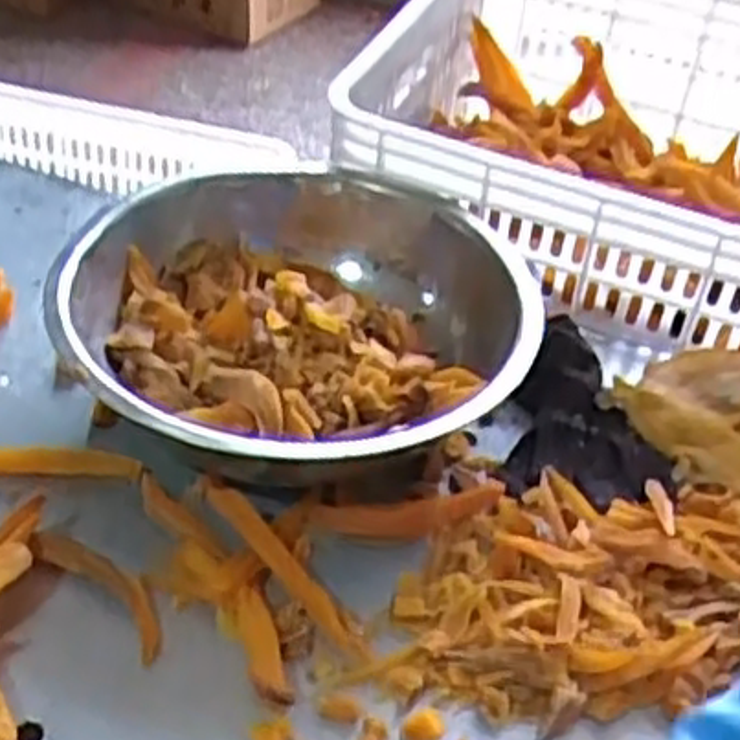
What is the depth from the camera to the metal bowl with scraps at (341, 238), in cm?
76.9
